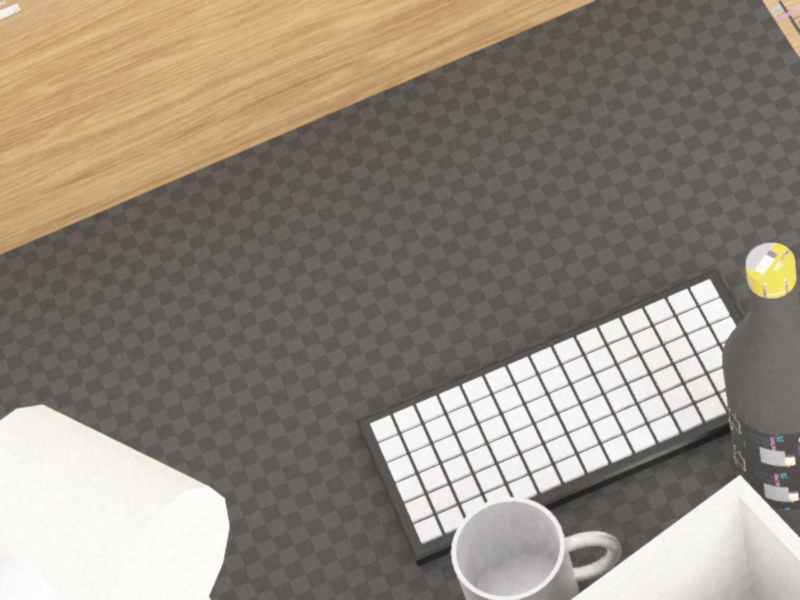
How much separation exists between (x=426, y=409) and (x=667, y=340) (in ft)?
0.62

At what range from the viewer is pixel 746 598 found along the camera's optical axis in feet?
5.31

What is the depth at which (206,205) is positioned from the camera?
75.43 inches

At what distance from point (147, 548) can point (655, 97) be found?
824mm

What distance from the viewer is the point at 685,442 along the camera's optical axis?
1699 millimetres

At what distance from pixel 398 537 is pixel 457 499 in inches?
2.09

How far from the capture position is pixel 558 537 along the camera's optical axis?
1618 millimetres

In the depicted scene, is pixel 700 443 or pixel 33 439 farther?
pixel 700 443

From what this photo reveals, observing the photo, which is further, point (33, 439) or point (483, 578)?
point (483, 578)

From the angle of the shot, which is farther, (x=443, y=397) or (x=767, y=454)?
(x=443, y=397)

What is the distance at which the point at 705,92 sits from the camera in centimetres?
188.2

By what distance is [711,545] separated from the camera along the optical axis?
1.52m

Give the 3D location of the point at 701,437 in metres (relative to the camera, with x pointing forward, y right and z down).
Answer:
(1.700, 0.222, 0.101)

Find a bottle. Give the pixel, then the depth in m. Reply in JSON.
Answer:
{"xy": [767, 383], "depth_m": 1.495}

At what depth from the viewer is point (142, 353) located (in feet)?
6.06

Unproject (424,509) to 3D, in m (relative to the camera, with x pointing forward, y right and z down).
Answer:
(1.706, 0.018, 0.155)

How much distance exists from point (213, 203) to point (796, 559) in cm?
65.4

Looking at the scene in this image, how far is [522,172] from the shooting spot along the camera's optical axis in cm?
187.4

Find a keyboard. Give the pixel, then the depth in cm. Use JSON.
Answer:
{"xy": [559, 415], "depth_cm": 173.0}
